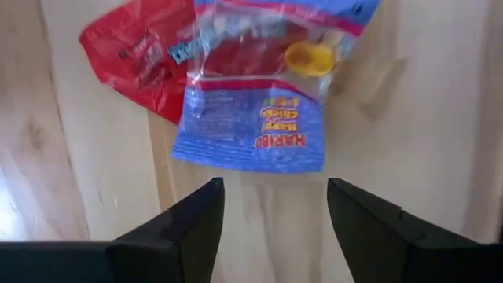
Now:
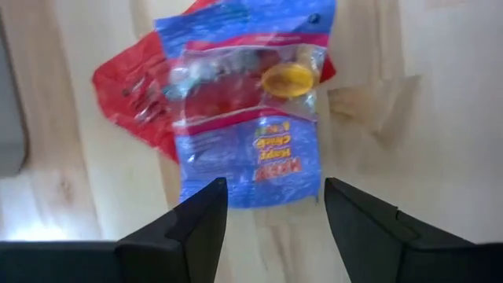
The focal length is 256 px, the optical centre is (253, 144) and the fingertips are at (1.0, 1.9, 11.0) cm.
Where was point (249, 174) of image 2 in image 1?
[250, 139]
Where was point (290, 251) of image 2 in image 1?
[272, 209]
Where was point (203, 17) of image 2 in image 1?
out of view
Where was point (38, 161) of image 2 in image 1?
[1, 99]
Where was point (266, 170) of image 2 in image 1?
[270, 139]
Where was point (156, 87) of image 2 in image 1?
[158, 48]
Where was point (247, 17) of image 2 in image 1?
out of view
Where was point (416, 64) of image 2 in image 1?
[405, 49]
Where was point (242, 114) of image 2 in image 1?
[256, 81]
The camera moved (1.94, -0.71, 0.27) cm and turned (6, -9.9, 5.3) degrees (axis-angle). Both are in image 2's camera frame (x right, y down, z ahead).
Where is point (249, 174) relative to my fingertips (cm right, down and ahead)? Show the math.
In image 1: (250, 139)
Lens distortion: small
Corrected for the turn = (250, 139) rotated by (-6, 9.9, -5.3) degrees = (295, 164)
Shift in x = 295 - 249 = 46 px
Pixels from centre = 295 - 253 = 42 px
Depth = (focal length * move right - pixels from centre * move ahead) / shift = (256 * 1.94 - 42 * 0.27) / 46 = (496.64 - 11.34) / 46 = 485.3 / 46 = 10.6 cm
Right of the camera = (x - centre x) * depth / focal length = (249 - 253) * 10.6 / 256 = -0.2 cm
Down from the camera = (y - centre y) * depth / focal length = (174 - 144) * 10.6 / 256 = 1.2 cm
Offset = (right, down, depth) - fingertips = (-0.2, 1.2, 10.6) - (1.0, 1.9, 11.0) = (-1.2, -0.7, -0.4) cm
If I closed now, would that point be between the fingertips? yes
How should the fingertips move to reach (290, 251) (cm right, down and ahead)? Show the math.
In image 1: (272, 209)
Lens distortion: small
Corrected for the turn = (272, 209) rotated by (-6, 9.9, -5.3) degrees = (327, 237)
Shift in x = 327 - 290 = 37 px
Pixels from centre = 327 - 253 = 74 px
Depth = (focal length * move right - pixels from centre * move ahead) / shift = (256 * 1.94 - 74 * 0.27) / 37 = (496.64 - 19.98) / 37 = 476.66 / 37 = 12.9 cm
Right of the camera = (x - centre x) * depth / focal length = (290 - 253) * 12.9 / 256 = 1.9 cm
Down from the camera = (y - centre y) * depth / focal length = (251 - 144) * 12.9 / 256 = 5.4 cm
Offset = (right, down, depth) - fingertips = (1.9, 5.4, 12.9) - (1.0, 1.9, 11.0) = (0.9, 3.5, 1.9) cm
If I closed now, would that point be between the fingertips? no
